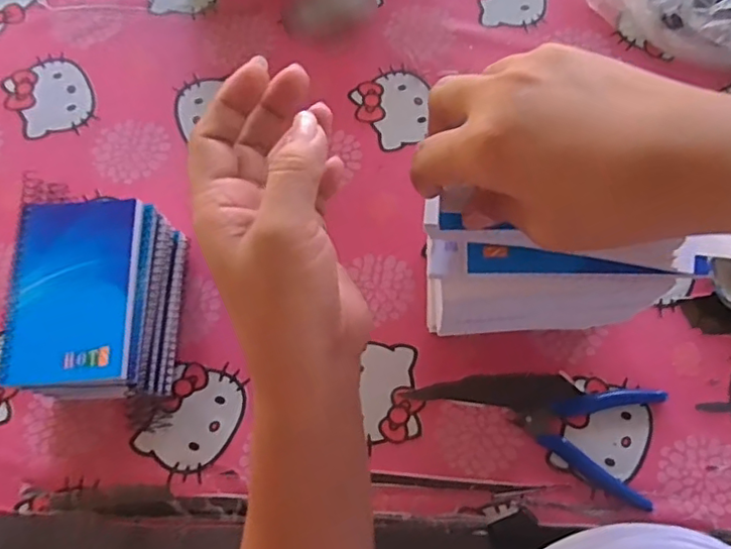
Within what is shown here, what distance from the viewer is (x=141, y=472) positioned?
0.472m

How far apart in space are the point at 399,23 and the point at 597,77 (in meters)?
0.424

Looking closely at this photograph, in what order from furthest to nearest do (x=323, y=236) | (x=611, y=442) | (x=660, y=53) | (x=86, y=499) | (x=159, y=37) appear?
(x=159, y=37), (x=660, y=53), (x=86, y=499), (x=611, y=442), (x=323, y=236)

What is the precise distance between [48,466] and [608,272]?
0.436 meters

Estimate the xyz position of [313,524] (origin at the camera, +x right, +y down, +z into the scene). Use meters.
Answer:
(-0.022, 0.116, 0.278)

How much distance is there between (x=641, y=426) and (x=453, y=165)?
31.9cm

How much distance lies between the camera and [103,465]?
0.477m

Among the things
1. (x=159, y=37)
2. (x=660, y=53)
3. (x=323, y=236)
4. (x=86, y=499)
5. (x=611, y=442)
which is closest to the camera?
(x=323, y=236)

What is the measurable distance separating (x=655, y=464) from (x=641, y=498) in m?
0.029

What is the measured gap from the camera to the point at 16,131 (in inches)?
23.25

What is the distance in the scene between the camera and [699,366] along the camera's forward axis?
437 mm

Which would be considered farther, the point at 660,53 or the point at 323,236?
the point at 660,53

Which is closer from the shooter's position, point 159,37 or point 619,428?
point 619,428

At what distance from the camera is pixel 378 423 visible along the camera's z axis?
461mm

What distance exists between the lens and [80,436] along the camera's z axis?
48.8 cm

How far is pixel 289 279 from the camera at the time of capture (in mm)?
235

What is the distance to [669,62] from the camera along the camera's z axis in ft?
1.720

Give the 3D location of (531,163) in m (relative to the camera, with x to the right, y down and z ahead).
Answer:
(0.058, -0.038, 0.197)

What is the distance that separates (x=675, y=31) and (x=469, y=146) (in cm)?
42.0

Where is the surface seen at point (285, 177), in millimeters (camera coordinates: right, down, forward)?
(-29, -38, 238)

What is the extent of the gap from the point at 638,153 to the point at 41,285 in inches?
16.28

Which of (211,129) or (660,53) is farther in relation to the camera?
(660,53)

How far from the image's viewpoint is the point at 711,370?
0.434 m
